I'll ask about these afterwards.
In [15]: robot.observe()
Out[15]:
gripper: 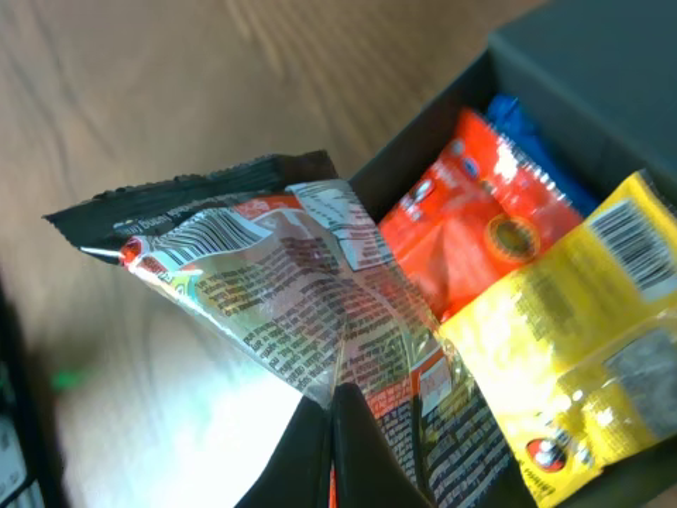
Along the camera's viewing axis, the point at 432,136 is 266 mm out.
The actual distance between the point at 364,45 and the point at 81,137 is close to 329 mm.
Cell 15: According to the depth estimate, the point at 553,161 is 248 mm from the camera.
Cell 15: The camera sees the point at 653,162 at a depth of 195 mm.
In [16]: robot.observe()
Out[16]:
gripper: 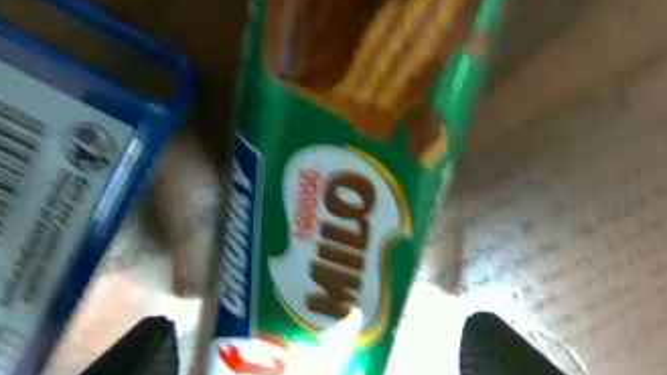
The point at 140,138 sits 76 mm from the camera.
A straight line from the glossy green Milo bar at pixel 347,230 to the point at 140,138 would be 26 mm long.
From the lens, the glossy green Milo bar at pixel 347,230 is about 73 mm away.
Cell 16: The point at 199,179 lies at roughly 98 mm from the camera.
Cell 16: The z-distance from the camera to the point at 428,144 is 69 mm.
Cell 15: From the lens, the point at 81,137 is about 489 mm away.
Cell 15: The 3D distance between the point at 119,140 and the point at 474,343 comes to 406 mm.
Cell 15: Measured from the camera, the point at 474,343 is 233 mm away.
